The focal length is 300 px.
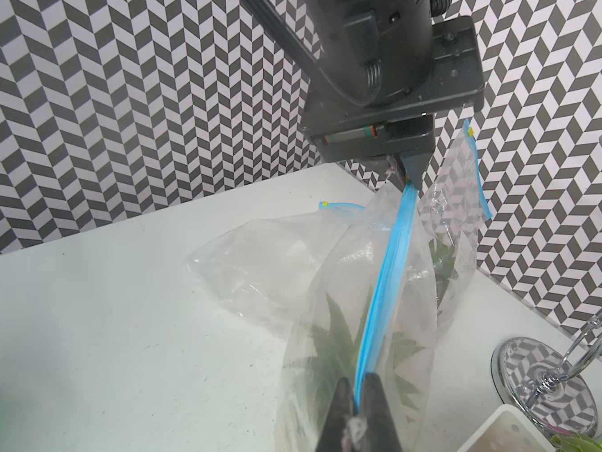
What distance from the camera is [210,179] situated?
0.70 m

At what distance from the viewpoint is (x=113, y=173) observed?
0.57 meters

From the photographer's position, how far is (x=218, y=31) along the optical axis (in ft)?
1.77

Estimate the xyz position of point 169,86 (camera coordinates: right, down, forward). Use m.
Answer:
(-0.224, -0.227, 0.546)

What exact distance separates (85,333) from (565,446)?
0.51 m

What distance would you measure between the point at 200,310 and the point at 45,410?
17.7cm

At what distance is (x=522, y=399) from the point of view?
388 millimetres

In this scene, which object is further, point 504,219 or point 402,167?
point 504,219

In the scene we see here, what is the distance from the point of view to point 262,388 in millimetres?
390

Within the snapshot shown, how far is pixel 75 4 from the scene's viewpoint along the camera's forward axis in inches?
16.85

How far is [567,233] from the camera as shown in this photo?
1.531 ft

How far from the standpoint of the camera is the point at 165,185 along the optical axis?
2.100ft

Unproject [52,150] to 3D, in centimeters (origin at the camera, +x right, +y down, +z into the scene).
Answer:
(-37.6, -10.8, 50.3)

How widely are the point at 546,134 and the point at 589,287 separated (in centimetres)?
25.5

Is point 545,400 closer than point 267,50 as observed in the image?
Yes

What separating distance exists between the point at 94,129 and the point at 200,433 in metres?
0.45

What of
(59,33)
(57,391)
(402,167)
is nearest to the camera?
(402,167)

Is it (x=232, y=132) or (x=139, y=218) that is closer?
(x=139, y=218)

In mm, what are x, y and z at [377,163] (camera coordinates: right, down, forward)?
(52, -39, 196)

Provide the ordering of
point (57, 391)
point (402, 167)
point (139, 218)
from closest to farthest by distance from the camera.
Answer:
point (402, 167)
point (57, 391)
point (139, 218)

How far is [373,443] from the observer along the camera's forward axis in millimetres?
64

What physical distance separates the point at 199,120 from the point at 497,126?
0.56m

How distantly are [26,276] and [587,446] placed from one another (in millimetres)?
649
